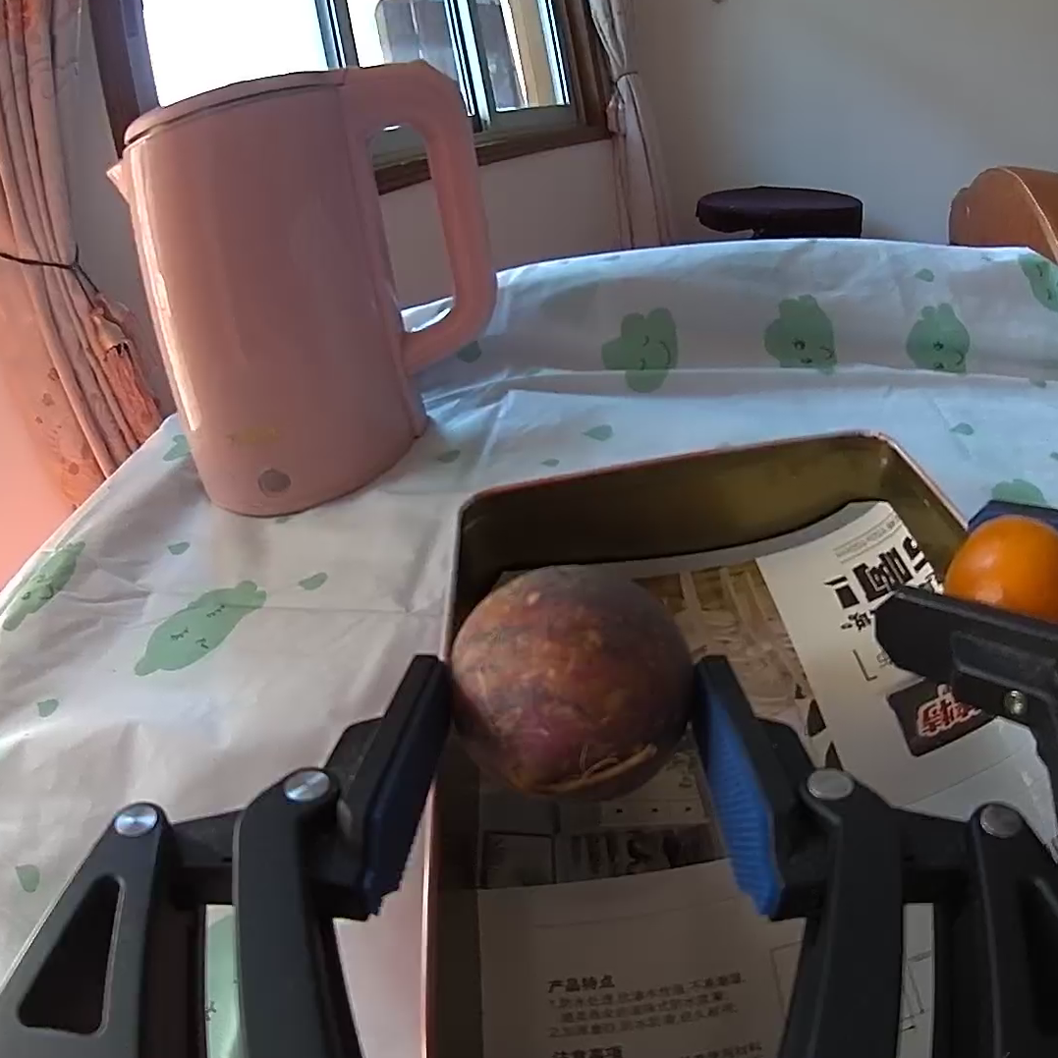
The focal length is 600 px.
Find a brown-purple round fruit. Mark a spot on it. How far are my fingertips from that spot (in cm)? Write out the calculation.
Where the fingertips would meet: at (567, 674), depth ≈ 13.1 cm
Brown-purple round fruit: at (572, 668), depth ≈ 9.7 cm
Forward = object depth − fingertip depth = 9.7 − 13.1 = -3.4 cm
Right of the fingertips ≈ 0.1 cm
Down from the fingertips ≈ -1.0 cm
Distance = √(forward² + right² + down²) = √((-3.4)² + 0.1² + (-1.0)²) = 3.5 cm
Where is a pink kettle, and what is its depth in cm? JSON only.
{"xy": [250, 189], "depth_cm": 20.7}
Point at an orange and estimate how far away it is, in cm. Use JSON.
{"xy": [1014, 561], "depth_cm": 9.3}
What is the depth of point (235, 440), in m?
0.26
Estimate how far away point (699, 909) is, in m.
0.12
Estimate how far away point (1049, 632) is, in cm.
7.6
